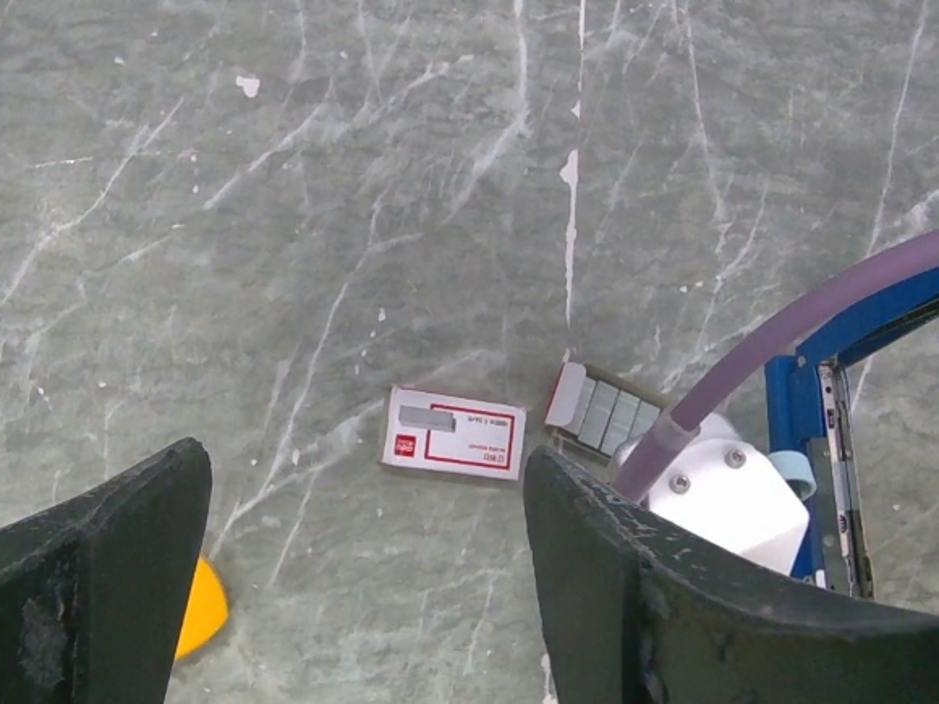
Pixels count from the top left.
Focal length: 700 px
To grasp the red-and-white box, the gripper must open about 0.04 meters.
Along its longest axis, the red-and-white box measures 0.07 meters.
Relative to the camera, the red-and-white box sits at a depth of 0.34 meters.
